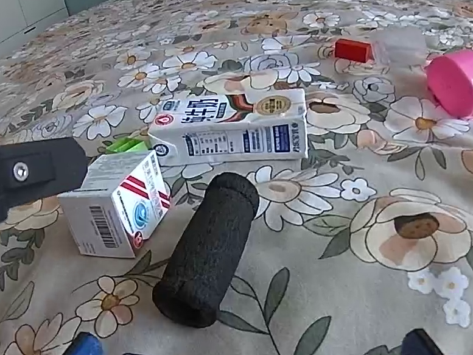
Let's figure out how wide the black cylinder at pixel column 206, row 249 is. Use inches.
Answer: 1.2 inches
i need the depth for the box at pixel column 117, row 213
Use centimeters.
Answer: 19.3 centimeters
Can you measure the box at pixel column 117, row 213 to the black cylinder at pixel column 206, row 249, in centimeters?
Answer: 5.6 centimeters
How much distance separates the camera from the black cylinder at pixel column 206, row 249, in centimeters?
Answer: 17.8 centimeters
